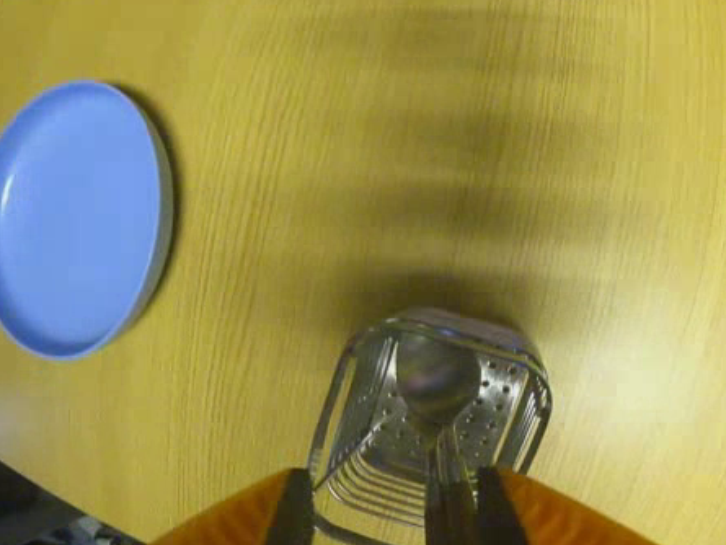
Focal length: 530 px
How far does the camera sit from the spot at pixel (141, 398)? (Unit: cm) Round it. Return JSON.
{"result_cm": 33}
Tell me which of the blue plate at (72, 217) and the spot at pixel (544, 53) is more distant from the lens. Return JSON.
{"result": "blue plate at (72, 217)"}
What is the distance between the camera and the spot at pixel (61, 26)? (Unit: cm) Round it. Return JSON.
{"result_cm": 37}
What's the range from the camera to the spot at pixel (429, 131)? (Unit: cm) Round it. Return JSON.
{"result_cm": 27}
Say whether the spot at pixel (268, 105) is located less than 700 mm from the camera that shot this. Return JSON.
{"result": true}
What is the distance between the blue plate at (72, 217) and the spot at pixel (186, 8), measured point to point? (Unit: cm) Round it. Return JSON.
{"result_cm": 19}
